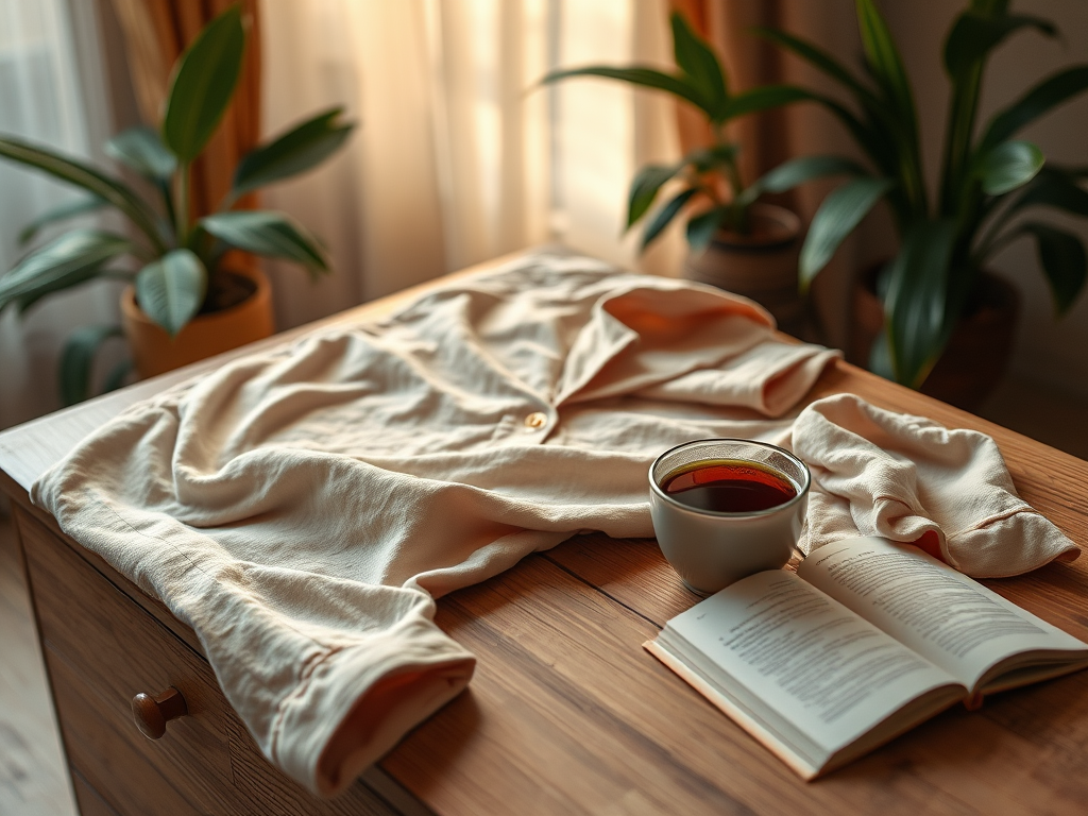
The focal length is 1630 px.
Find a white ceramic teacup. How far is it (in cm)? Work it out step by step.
Location: (726, 532)
Opposite edges: (660, 545), (811, 481)
Size in the image = √((811 - 660)² + (545 - 481)²) = 164 px
Physical size ≈ 9.1 cm
Depth = focal length · physical size / size in the image = 1630 · 9.1 / 164 = 90.4 cm
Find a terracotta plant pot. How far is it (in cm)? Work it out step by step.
Location: (963, 347)
Opposite edges: (854, 321), (1010, 352)
Size in the image = √((1010 - 854)² + (352 - 321)²) = 159 px
Physical size ≈ 16.1 cm
Depth = focal length · physical size / size in the image = 1630 · 16.1 / 159 = 165.1 cm
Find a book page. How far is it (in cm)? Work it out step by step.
Location: (802, 660)
Opposite edges: (678, 616), (961, 696)
Size in the image = √((961 - 678)² + (696 - 616)²) = 294 px
Physical size ≈ 15.5 cm
Depth = focal length · physical size / size in the image = 1630 · 15.5 / 294 = 85.9 cm
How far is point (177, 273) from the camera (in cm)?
148.1
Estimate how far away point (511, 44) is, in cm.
192.0
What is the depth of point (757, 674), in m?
0.854
